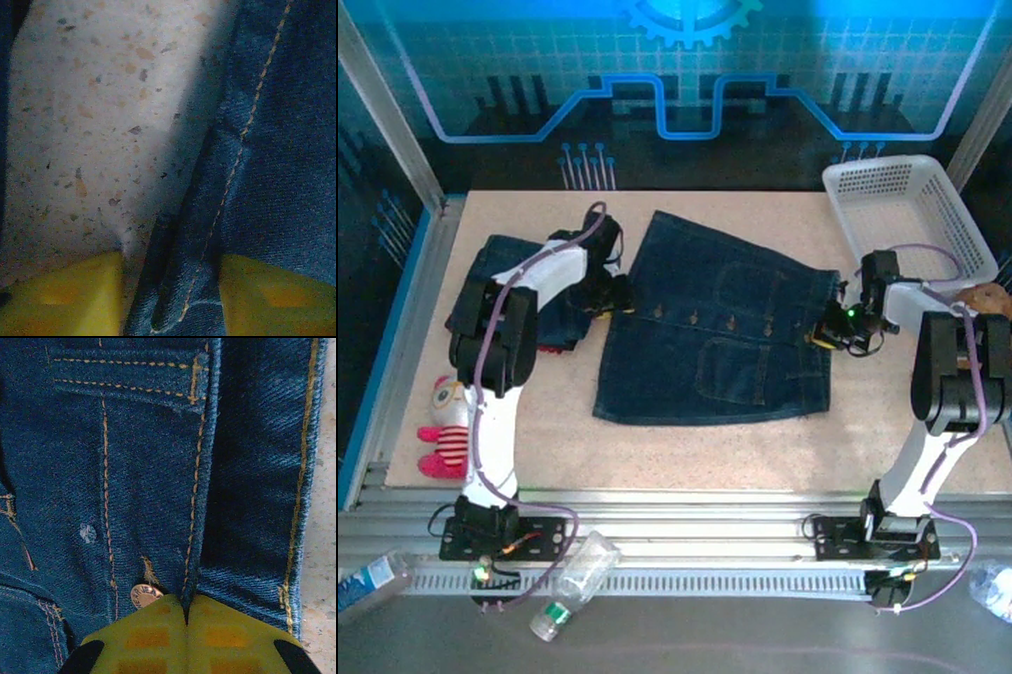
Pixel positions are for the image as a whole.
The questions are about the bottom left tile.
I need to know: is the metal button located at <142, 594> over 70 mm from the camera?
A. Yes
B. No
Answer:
A. Yes
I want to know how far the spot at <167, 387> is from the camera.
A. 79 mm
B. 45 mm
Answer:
A. 79 mm
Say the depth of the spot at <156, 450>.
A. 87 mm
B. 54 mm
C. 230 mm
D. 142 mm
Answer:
A. 87 mm
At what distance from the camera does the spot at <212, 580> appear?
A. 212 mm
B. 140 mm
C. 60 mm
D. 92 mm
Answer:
D. 92 mm
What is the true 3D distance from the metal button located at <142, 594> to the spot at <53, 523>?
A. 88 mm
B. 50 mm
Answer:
B. 50 mm
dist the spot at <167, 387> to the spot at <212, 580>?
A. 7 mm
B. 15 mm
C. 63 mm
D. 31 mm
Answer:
C. 63 mm
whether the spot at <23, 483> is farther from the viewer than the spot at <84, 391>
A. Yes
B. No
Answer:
A. Yes
